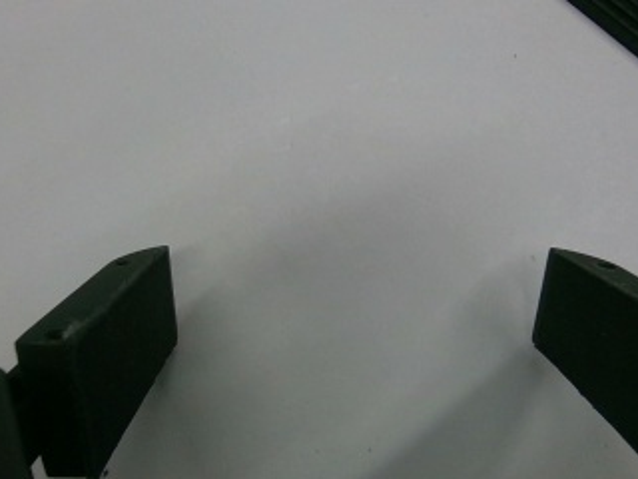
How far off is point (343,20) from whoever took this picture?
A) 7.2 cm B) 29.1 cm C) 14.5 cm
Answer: C) 14.5 cm
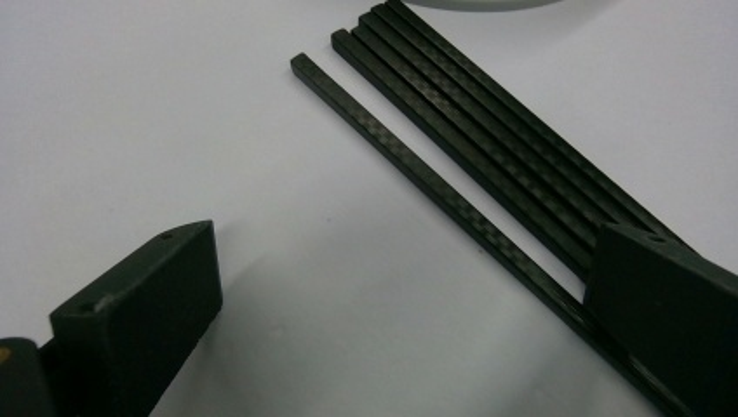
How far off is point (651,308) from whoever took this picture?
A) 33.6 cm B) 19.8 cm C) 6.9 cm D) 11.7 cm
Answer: C) 6.9 cm
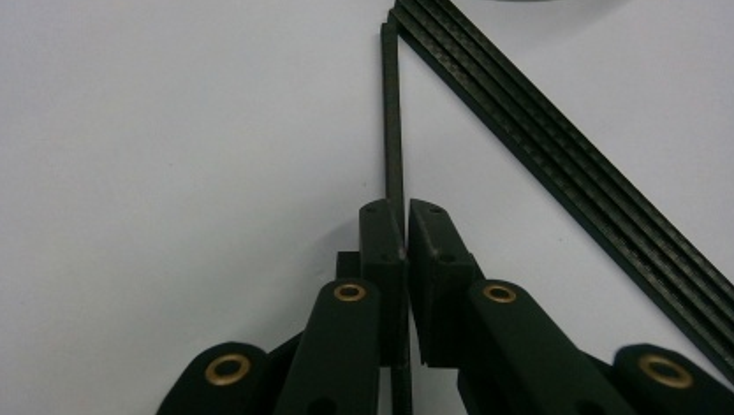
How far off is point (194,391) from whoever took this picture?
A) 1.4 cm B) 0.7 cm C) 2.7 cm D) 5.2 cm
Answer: D) 5.2 cm
